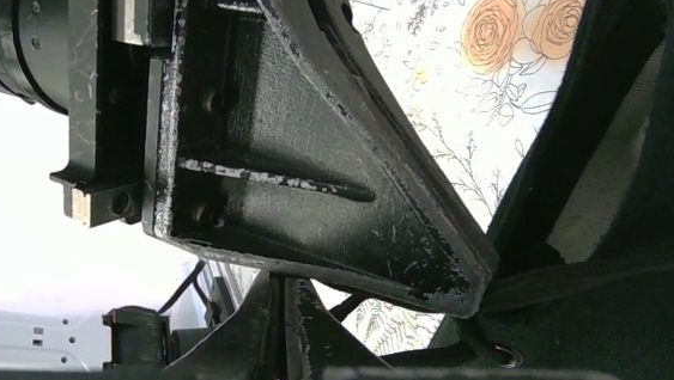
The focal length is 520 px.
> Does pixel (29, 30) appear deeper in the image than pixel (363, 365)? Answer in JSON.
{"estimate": true}
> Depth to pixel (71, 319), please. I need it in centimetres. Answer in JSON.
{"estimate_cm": 45.1}
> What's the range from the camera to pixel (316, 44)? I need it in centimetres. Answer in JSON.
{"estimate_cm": 12.0}
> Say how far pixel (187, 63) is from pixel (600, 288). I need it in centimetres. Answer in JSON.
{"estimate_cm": 11.6}
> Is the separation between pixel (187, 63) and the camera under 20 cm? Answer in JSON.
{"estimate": true}
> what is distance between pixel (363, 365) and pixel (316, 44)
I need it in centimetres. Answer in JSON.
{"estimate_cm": 7.3}
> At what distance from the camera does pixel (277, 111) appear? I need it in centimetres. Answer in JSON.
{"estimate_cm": 12.9}
